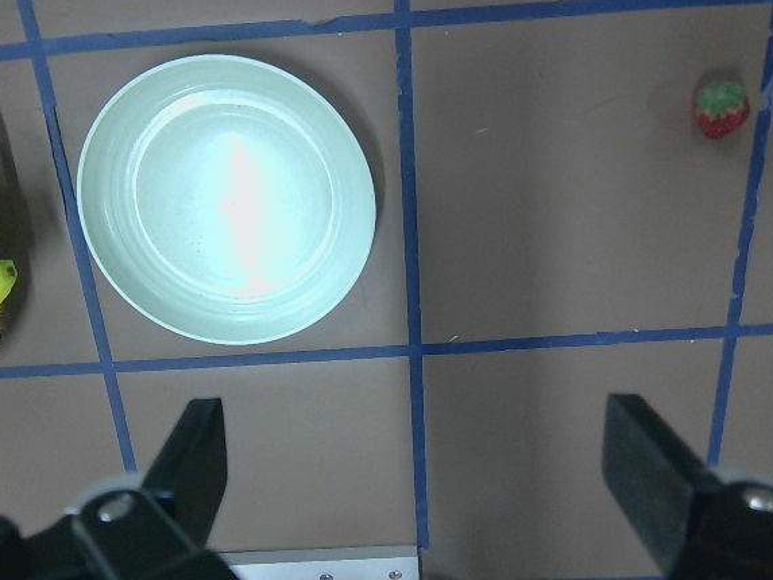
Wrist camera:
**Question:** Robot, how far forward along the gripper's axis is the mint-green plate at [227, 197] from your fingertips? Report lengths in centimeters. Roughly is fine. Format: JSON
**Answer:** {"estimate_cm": 28}

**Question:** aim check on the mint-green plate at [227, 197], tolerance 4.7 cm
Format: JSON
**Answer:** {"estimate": false}

